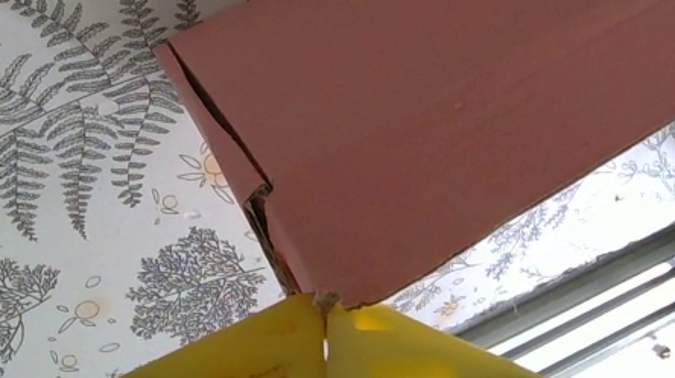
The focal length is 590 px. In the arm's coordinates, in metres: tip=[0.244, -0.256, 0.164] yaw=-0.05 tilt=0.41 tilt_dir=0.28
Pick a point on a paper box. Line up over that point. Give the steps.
Paper box: pixel (479, 46)
Going straight down, the gripper lands at: (302, 283)
Offset right in the image ≈ 0.048 m
Offset up in the image ≈ 0.033 m
Image right, in the arm's axes = (cos(yaw), sin(yaw)) = (cos(-0.05), sin(-0.05)) = (0.999, -0.050)
Image up, in the arm's axes = (-sin(yaw), cos(yaw)) = (0.050, 0.999)
Move = offset right * image right + offset up * image up = 0.048 * (0.999, -0.050) + 0.033 * (0.050, 0.999) = (0.050, 0.031) m
Goal = tip + move = (0.244, -0.256) + (0.050, 0.031) = (0.294, -0.225) m
Length of the move = sqrt(0.050^2 + 0.031^2) = 0.059 m
Lined up to begin with (within 0.02 m)? 0.059 >= 0.02, so no
